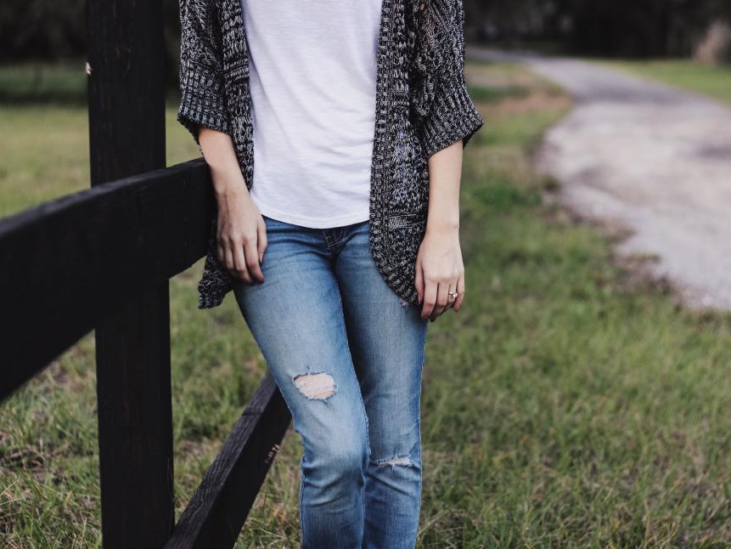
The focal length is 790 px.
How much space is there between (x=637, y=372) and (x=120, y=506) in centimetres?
254

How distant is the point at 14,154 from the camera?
893 cm

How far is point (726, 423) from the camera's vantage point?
9.75 ft

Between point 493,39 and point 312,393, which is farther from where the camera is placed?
point 493,39

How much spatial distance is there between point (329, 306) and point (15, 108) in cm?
1507

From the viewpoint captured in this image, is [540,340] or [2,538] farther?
[540,340]

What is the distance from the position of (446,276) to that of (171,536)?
2.59ft

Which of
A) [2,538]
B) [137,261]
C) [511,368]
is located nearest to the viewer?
[137,261]

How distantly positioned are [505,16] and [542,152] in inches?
516

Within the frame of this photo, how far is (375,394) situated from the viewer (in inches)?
67.0

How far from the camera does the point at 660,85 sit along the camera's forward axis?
20.5 metres

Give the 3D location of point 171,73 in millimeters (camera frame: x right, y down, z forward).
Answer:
(-4275, -4436, 17626)

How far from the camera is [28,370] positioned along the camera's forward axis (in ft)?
3.26

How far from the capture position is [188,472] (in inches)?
98.3

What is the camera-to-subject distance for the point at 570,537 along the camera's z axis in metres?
2.28

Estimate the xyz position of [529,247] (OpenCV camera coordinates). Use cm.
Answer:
(111, -18, 538)

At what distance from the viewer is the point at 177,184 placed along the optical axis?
146cm

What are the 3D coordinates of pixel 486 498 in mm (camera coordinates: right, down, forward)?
(380, 704, 2497)

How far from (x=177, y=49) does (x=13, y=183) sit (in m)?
9.11

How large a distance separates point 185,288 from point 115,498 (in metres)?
3.01

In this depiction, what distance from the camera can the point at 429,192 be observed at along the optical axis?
1.70 metres

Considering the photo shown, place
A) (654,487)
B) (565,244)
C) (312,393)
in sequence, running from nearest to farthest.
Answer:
(312,393) → (654,487) → (565,244)

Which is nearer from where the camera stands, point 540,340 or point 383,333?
point 383,333
